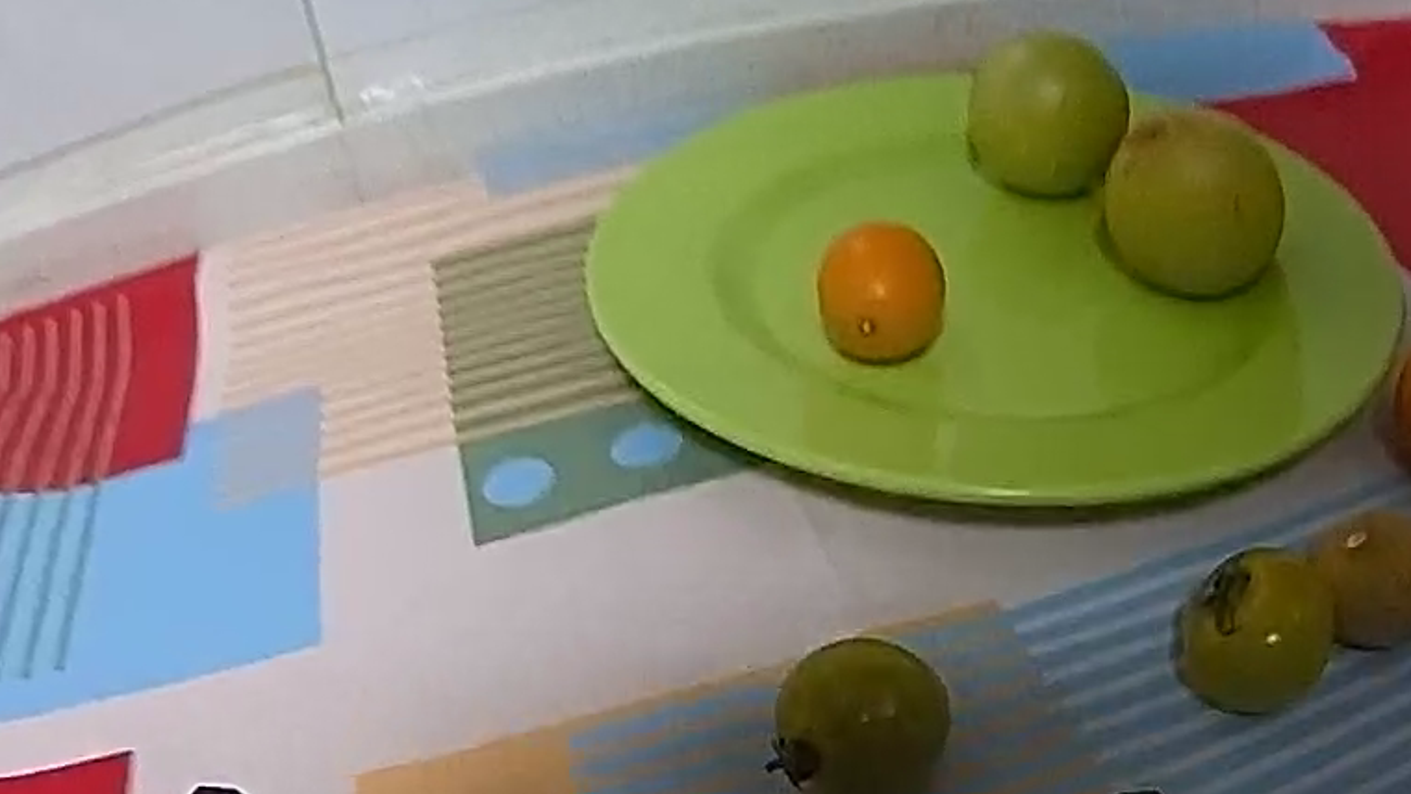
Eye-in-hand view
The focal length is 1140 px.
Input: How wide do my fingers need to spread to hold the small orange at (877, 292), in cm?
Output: Close to 3.1 centimetres.
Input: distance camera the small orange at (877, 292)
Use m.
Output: Around 0.258 metres.
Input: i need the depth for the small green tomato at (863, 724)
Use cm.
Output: It's 17.4 centimetres away.
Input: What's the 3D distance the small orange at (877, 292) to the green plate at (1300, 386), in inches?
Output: The distance is about 4.0 inches.
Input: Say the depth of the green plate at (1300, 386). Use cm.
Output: Approximately 22.9 centimetres.
